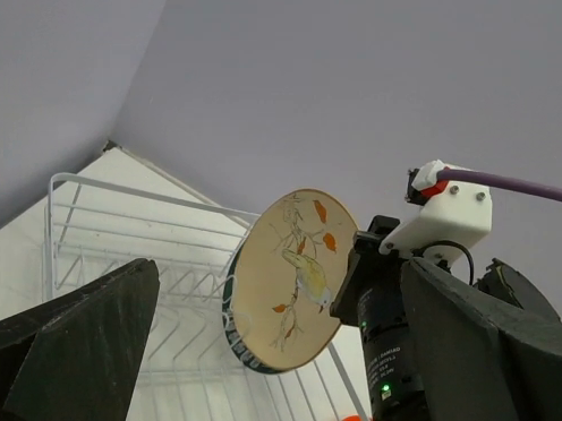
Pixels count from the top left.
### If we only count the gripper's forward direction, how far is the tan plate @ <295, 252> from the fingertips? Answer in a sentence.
Only counting the approach direction, the tan plate @ <295, 252> is forward of the fingertip plane by 21.1 cm.

